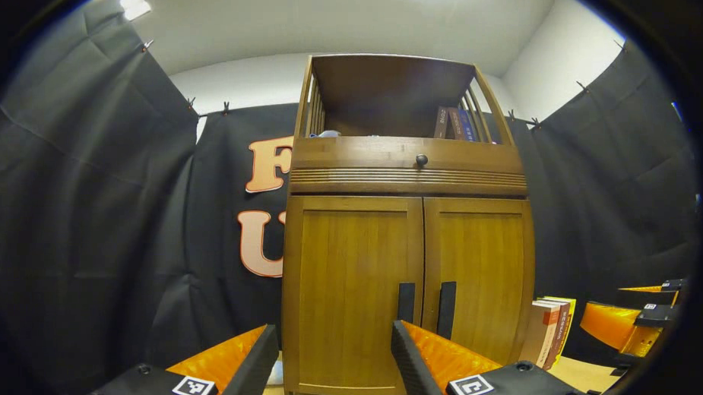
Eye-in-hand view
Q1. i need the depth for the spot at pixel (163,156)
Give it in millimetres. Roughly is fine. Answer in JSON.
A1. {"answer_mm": 831}

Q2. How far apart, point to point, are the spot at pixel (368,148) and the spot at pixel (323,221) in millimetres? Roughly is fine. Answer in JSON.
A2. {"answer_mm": 220}

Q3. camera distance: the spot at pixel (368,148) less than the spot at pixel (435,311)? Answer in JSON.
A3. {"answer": false}

